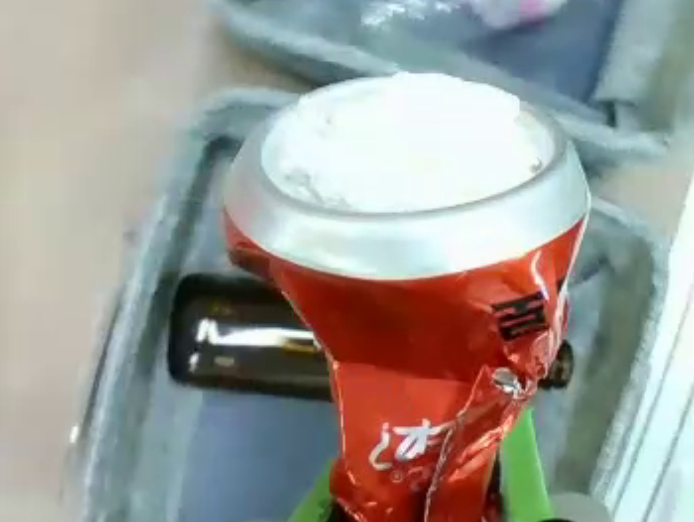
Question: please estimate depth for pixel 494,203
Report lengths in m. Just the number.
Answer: 0.097

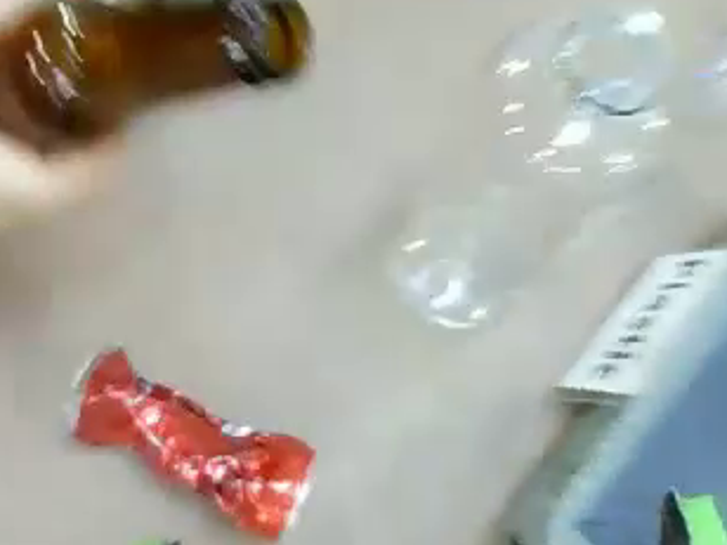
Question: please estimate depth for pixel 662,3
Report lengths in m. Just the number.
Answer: 0.582

